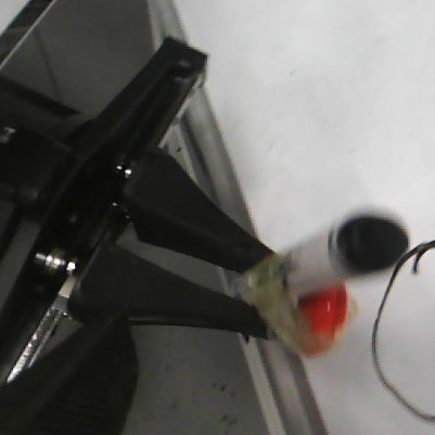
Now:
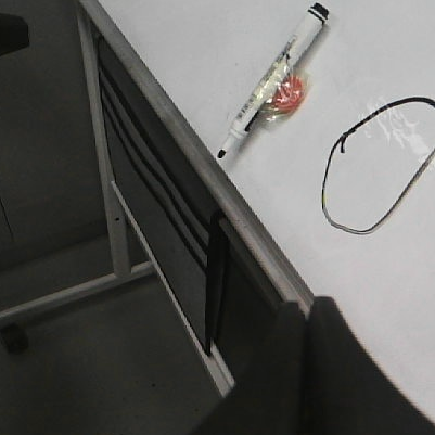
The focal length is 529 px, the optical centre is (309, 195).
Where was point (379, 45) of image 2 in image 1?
out of view
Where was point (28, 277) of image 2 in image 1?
hidden
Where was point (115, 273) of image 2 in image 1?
hidden
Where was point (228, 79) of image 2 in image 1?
[271, 99]
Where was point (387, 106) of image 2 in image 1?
out of view
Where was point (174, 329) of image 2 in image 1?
hidden
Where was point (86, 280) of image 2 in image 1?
hidden
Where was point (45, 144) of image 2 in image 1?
[104, 69]
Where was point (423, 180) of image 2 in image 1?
out of view
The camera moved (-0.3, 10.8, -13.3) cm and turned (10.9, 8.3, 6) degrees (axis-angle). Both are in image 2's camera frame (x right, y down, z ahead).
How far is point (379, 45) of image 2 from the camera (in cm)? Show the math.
Same point in image 1: out of view, so can't triangulate
Estimated depth ≈ 37.0 cm
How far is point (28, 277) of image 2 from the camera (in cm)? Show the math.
Same point in image 1: hidden, so can't triangulate
Estimated depth ≈ 135.3 cm
